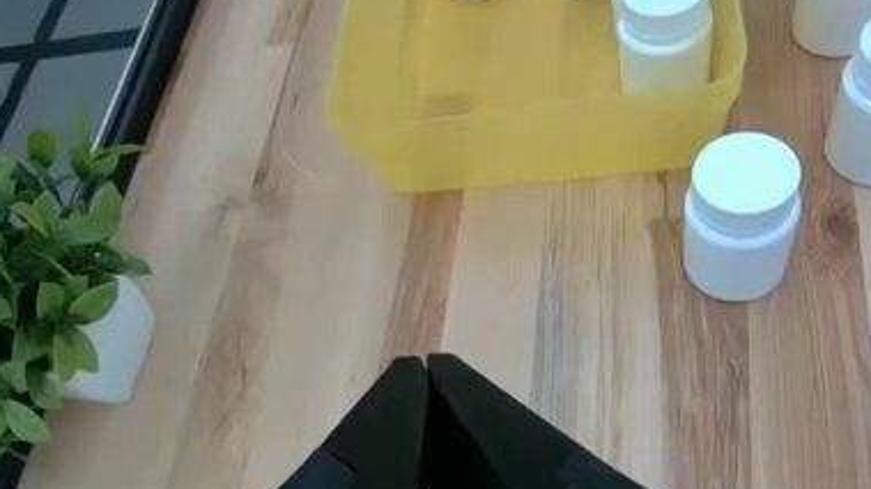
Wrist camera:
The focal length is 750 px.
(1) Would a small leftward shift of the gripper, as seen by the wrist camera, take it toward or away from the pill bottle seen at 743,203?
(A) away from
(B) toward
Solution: (A) away from
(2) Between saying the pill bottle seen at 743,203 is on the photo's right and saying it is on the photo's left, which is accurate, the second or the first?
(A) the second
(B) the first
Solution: (B) the first
